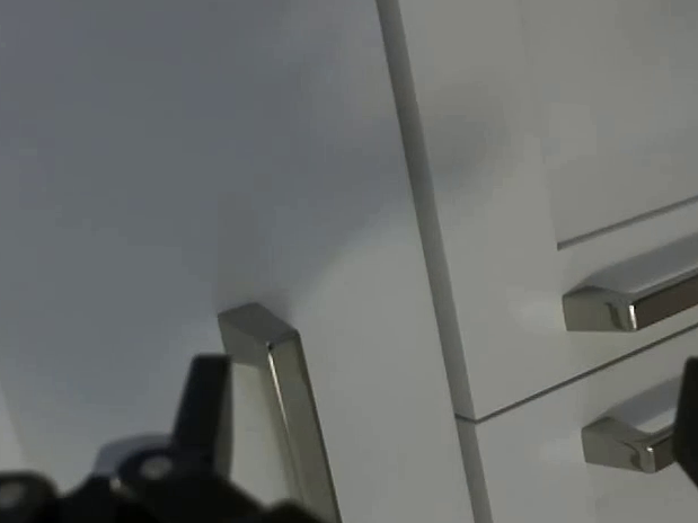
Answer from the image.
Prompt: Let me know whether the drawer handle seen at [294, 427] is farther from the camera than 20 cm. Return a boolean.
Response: true

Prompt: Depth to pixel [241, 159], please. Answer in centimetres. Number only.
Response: 28.0

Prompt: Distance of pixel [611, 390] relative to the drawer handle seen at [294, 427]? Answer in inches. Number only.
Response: 7.2

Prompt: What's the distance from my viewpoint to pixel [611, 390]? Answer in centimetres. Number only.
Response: 37.6

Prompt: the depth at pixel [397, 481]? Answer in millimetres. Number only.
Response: 318

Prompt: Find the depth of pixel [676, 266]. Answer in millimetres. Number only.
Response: 390

